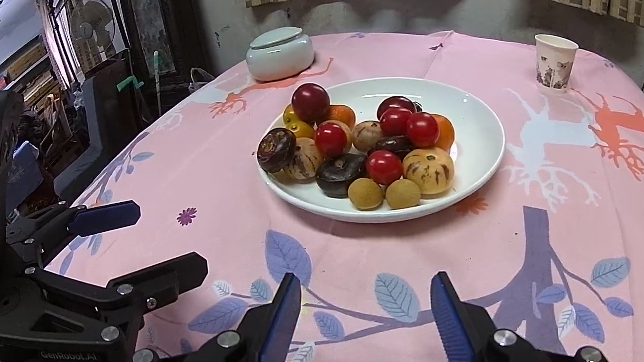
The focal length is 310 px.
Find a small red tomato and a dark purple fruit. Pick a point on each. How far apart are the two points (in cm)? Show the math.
Small red tomato: at (384, 166), depth ≈ 24.2 cm
Dark purple fruit: at (276, 150), depth ≈ 25.7 cm
Difference in the image plane ≈ 9.5 cm
Depth difference = 25.7 − 24.2 = 1.5 cm
Straight-line distance = √(difference in the image plane² + depth difference²) = √(9.5² + 1.5²) = 9.6 cm
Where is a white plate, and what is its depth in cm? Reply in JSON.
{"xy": [477, 150], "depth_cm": 29.5}
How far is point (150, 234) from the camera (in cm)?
27.9
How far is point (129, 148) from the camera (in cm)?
41.9
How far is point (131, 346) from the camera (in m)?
0.072
